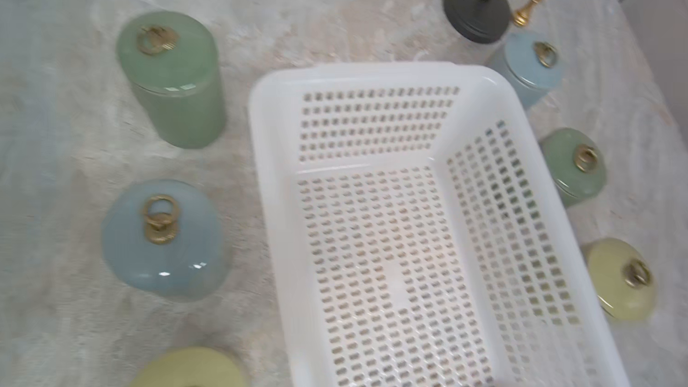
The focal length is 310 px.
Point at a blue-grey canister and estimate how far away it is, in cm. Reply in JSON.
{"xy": [525, 59], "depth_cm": 35.3}
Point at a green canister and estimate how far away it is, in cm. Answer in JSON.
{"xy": [167, 52], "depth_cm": 24.7}
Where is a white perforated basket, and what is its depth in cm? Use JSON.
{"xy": [439, 306], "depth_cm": 33.9}
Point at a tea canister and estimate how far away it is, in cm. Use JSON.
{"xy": [164, 253], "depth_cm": 21.1}
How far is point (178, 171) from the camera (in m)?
0.32
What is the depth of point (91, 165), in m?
0.30
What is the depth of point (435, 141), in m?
0.36
